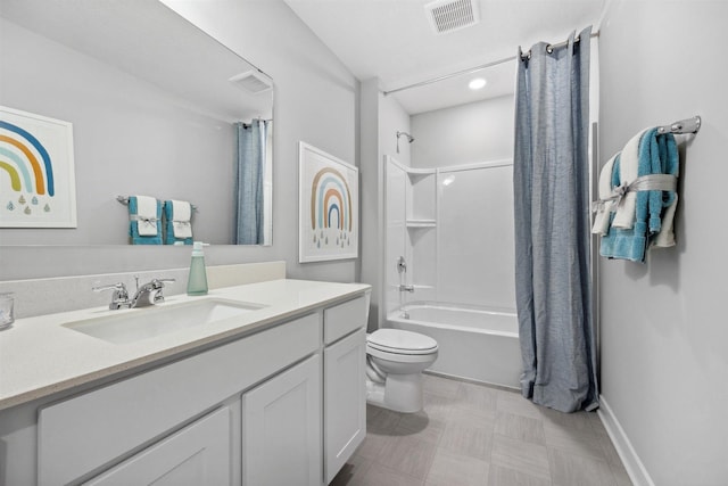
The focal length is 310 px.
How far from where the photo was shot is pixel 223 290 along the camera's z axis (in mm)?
1300

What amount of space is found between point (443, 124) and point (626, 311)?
2352 millimetres

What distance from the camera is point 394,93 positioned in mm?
2824

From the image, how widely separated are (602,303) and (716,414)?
1.26 metres

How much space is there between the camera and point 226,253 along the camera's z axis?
1.43 m

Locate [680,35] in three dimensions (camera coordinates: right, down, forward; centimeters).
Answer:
(106, -69, 102)

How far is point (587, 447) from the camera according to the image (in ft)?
5.13

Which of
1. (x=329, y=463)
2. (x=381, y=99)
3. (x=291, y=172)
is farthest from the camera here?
(x=381, y=99)

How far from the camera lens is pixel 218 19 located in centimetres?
139

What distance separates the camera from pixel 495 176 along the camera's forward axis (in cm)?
293

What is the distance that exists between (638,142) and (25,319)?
77.8 inches

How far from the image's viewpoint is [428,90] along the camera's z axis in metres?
2.82

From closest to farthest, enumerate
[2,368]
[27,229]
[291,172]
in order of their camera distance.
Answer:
[2,368], [27,229], [291,172]

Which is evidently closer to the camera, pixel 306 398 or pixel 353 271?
pixel 306 398

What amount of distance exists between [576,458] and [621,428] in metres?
0.28

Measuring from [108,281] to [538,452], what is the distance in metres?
2.01

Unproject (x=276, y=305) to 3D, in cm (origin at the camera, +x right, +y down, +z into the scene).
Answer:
(-29, 21, 102)

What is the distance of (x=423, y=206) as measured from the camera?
3.28m

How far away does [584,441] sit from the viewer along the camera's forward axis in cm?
162

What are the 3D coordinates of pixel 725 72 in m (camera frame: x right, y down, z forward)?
(0.95, -0.45, 0.81)

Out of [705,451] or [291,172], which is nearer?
[705,451]

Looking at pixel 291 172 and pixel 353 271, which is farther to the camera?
pixel 353 271

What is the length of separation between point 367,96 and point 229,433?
100 inches
